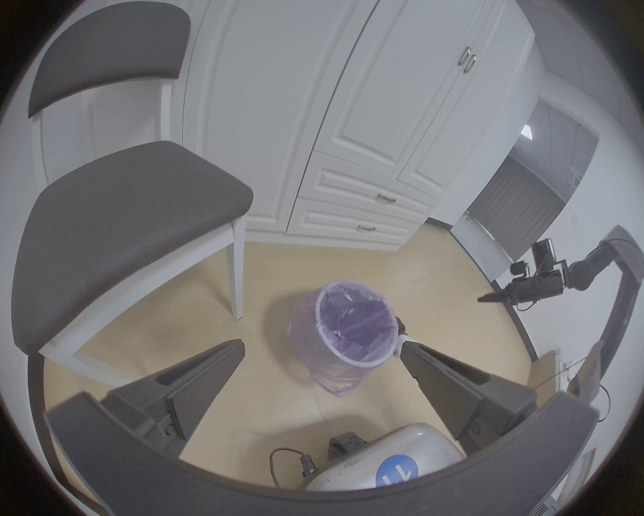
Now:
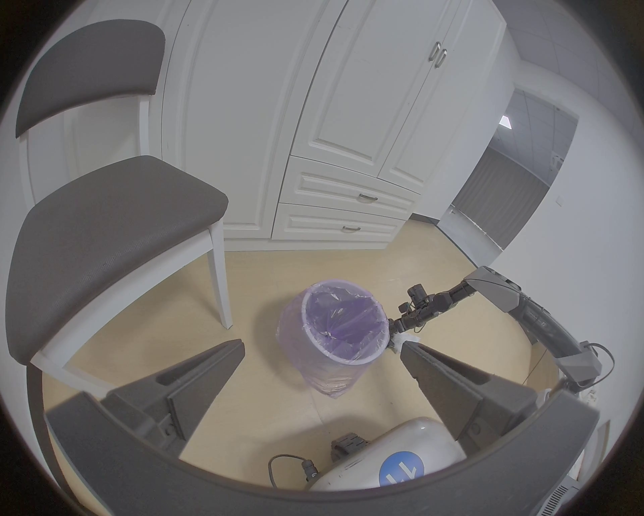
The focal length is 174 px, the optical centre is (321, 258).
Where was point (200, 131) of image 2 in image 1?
[223, 120]
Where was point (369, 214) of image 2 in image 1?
[385, 215]
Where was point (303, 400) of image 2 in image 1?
[307, 395]
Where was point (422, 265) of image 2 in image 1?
[433, 270]
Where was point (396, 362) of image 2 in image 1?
[397, 363]
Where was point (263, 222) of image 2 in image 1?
[280, 216]
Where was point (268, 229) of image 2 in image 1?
[284, 222]
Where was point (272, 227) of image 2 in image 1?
[288, 221]
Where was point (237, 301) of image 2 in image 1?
[249, 292]
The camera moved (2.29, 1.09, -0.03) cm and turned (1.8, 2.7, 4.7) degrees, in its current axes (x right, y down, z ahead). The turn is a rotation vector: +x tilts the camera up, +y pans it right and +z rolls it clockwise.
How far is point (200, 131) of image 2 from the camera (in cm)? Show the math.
In image 1: (223, 120)
Lens distortion: too large to triangulate
Depth: about 35.7 cm
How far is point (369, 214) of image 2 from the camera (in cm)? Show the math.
In image 1: (385, 215)
Lens distortion: small
With the camera's turn undone = (385, 215) rotated by (-1.8, -2.7, -4.7) degrees = (372, 217)
Shift in x = 372 - 369 = 3 px, too small to triangulate
Depth: about 85.9 cm
